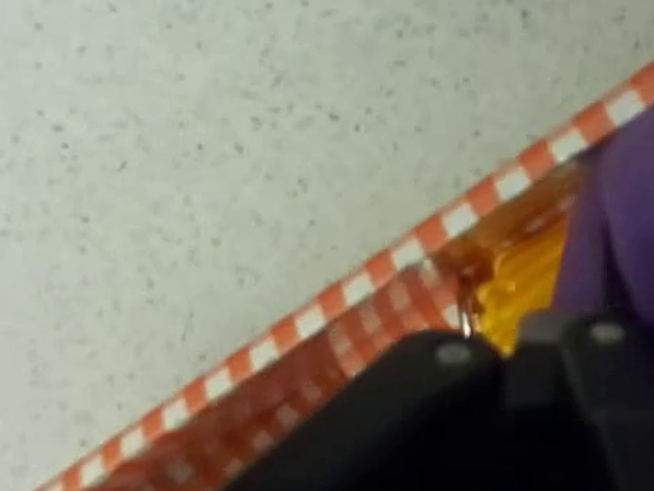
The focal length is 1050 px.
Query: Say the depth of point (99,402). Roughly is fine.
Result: 32 cm
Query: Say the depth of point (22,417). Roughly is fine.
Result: 33 cm
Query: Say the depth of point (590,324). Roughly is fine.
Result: 13 cm
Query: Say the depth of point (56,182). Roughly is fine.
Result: 29 cm
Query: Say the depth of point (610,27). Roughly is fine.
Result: 24 cm
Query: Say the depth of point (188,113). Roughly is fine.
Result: 27 cm
